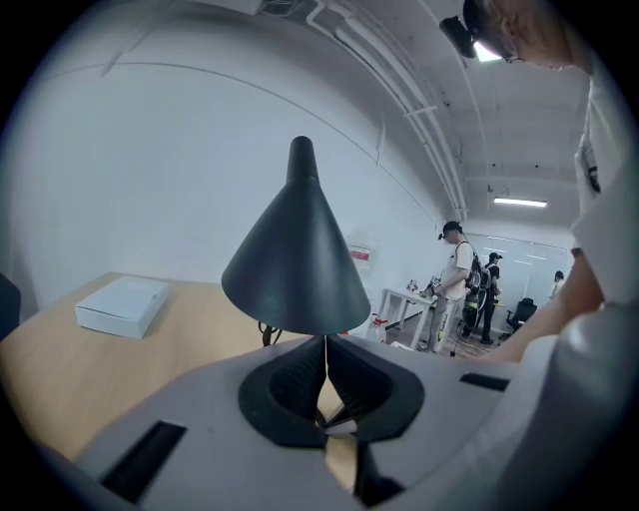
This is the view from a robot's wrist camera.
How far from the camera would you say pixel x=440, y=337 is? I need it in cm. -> ~128.8 centimeters
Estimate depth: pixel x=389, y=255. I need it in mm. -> ~1850 millimeters
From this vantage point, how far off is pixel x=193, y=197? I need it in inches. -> ~25.8 inches
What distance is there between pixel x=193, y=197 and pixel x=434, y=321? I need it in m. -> ~2.417 meters
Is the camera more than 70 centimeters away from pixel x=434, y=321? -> yes
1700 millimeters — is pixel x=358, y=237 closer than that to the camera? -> yes
